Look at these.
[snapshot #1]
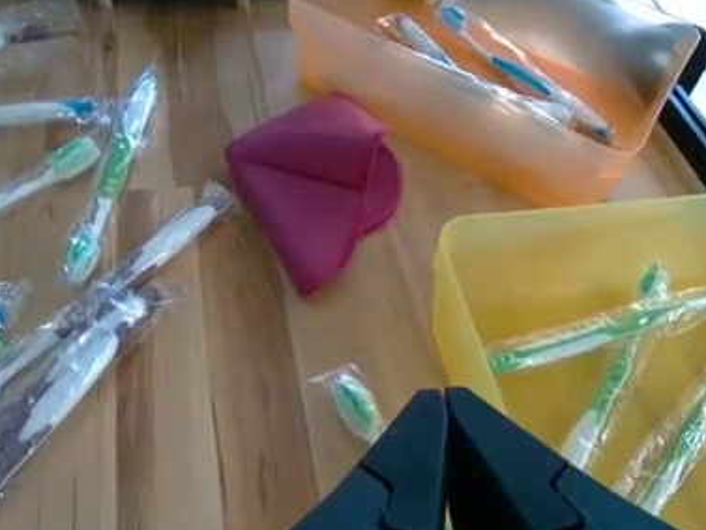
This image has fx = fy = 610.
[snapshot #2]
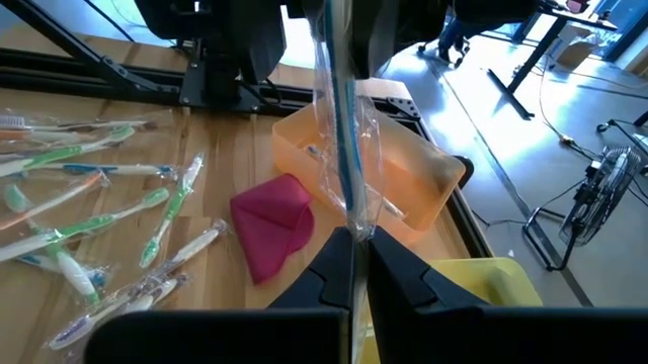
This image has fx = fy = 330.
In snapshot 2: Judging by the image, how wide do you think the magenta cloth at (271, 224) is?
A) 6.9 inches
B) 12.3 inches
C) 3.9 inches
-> C
